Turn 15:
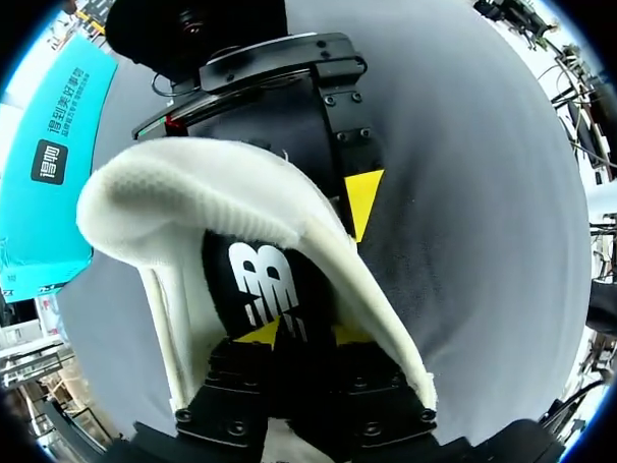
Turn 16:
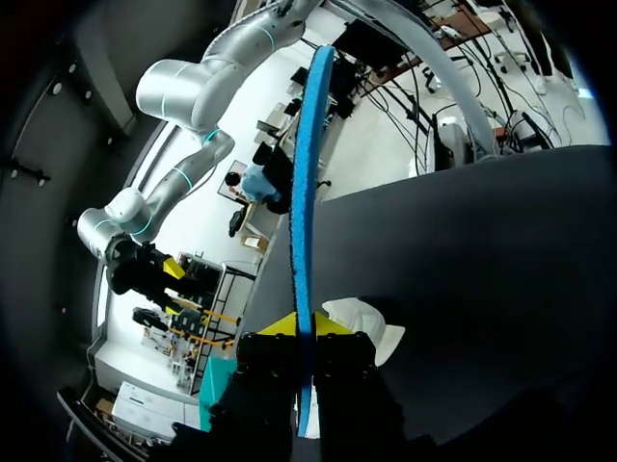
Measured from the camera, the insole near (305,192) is 7 centimeters away.
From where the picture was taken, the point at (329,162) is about 290 centimeters away.
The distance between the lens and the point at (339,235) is 52 centimeters.
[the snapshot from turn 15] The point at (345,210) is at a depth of 11 centimeters.
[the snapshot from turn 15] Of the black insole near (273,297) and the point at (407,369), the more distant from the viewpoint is the black insole near (273,297).
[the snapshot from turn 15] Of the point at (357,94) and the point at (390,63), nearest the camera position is the point at (357,94).
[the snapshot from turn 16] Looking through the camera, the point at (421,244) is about 29 centimeters away.
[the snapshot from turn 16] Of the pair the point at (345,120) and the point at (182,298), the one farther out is the point at (345,120).
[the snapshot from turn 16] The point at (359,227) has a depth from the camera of 46 centimeters.
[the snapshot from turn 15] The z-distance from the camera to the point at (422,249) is 13 centimeters.
